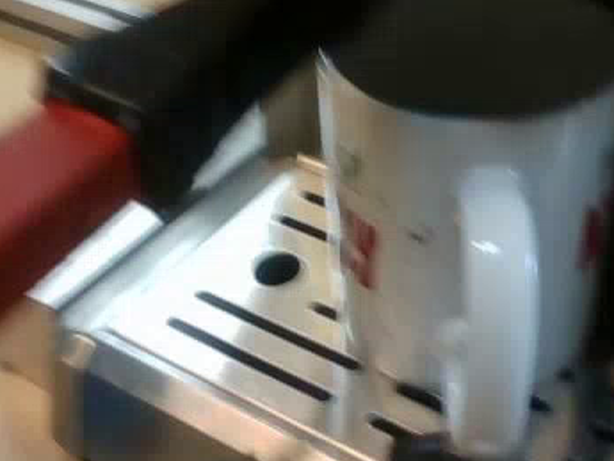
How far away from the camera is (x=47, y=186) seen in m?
0.177

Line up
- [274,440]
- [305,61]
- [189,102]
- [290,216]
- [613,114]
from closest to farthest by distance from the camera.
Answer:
[189,102] < [305,61] < [613,114] < [274,440] < [290,216]

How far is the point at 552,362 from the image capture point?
32.8cm

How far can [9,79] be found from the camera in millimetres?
607

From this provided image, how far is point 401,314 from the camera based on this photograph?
0.311 metres

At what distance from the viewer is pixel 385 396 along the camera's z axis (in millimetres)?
327

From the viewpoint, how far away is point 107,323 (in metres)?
0.361

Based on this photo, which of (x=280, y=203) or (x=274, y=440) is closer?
(x=274, y=440)

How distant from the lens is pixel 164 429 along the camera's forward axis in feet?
1.099

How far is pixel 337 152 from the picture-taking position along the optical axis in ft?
0.979

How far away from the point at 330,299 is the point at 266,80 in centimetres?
15.3

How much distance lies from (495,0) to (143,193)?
147 mm

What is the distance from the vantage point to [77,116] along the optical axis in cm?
19.0

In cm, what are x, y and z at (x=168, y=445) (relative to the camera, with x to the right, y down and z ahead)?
(-4.4, 6.8, 33.8)

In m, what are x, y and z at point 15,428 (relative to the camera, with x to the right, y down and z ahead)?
(-0.109, 0.074, 0.403)

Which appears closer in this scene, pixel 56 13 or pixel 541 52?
pixel 541 52

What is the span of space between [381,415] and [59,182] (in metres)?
0.169

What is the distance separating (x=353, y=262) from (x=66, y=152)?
0.477ft

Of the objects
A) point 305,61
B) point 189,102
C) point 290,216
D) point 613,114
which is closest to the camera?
point 189,102

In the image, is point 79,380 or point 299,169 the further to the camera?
point 299,169

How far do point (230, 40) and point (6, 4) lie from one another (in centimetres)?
45.8

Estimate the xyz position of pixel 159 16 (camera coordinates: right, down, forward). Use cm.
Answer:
(-2.8, -4.0, 20.8)

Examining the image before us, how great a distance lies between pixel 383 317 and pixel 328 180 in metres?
0.043
